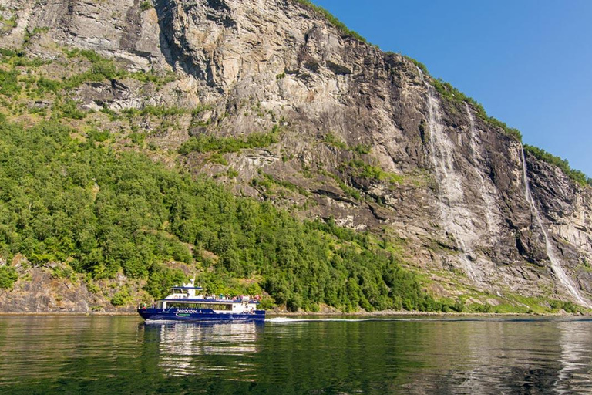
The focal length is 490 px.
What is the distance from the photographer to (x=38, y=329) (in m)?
49.1

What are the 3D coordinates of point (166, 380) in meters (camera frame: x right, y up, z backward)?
(-6.15, -8.71, -23.36)

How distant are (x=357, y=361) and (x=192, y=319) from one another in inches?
1607

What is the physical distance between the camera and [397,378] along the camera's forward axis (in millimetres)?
24906

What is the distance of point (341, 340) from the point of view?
143 feet

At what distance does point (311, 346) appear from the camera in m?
38.4

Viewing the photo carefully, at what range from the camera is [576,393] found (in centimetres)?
2191

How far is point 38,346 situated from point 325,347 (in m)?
20.8

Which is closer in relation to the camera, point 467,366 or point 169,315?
point 467,366

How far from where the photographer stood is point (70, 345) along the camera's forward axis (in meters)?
36.1

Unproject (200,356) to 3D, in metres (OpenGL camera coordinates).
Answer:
(-6.23, -10.41, -32.09)

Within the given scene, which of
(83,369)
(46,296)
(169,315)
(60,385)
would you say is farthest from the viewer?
(46,296)

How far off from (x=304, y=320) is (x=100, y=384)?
56.1m

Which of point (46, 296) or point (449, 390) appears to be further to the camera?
point (46, 296)

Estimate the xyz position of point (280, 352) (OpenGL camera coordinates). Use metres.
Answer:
(-1.07, -10.99, -34.91)

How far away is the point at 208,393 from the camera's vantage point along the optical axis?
810 inches

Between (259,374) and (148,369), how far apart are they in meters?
6.07

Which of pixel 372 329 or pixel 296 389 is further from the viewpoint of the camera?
pixel 372 329

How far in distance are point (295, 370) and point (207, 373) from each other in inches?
187

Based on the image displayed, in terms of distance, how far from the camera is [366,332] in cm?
5447

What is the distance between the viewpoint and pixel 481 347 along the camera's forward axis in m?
41.2

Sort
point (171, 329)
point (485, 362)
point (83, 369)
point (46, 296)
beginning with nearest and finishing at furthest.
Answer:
point (83, 369) < point (485, 362) < point (171, 329) < point (46, 296)

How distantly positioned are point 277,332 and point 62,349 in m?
24.4
